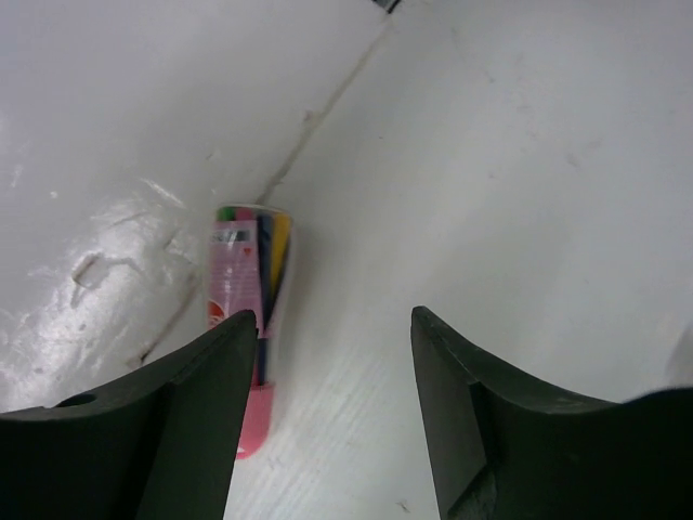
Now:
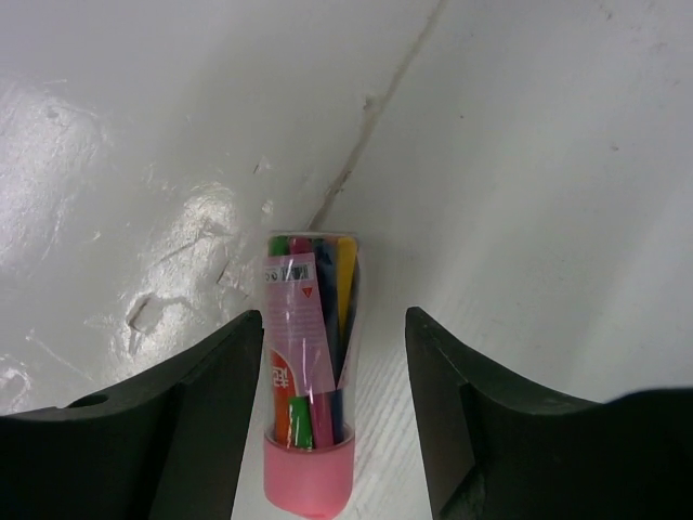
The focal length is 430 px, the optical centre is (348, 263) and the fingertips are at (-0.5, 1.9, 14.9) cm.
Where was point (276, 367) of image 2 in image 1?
[213, 316]
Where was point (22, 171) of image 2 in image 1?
out of view
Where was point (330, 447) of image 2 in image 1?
[253, 387]
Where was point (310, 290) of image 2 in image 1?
[250, 251]
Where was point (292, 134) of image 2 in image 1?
[243, 133]
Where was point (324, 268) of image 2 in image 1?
[263, 233]
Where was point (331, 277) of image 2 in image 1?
[268, 242]
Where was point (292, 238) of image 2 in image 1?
[239, 209]
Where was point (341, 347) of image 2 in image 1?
[270, 301]
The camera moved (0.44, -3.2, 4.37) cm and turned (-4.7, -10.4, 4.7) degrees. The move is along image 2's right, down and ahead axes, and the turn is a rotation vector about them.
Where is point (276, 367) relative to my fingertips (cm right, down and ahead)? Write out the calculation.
In image 1: (213, 316)
Lens distortion: small
With the camera's turn undone = (213, 316) rotated by (4.7, 10.4, -4.7) degrees = (299, 286)
Parallax in y = 286 - 367 = -81 px
Pixels from centre = 286 - 263 = 23 px
Depth = (focal length · move down - pixels from centre · move ahead) / parallax = (430 · (-3.2) - 23 · 4.37) / (-81) = (-1376 - 100.51) / (-81) = -1476.51 / (-81) = 18.2 cm
Right of the camera = (x - centre x) · depth / focal length = (276 - 348) · 18.2 / 430 = -3.0 cm
Down from the camera = (y - centre y) · depth / focal length = (367 - 263) · 18.2 / 430 = 4.4 cm
Offset = (right, down, depth) - fingertips = (-3.0, 4.4, 18.2) - (-0.5, 1.9, 14.9) = (-2.5, 2.5, 3.3) cm
Between the fingers? no
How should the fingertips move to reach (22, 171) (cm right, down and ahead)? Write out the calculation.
In image 1: out of view, so can't triangulate
Estimated depth ≈ 21.4 cm
Right of the camera ≈ -16.5 cm
Down from the camera ≈ -4.6 cm
Offset = (right, down, depth) - fingertips = (-16.5, -4.6, 21.4) - (-0.5, 1.9, 14.9) = (-16.0, -6.5, 6.5) cm
Between the fingers? no
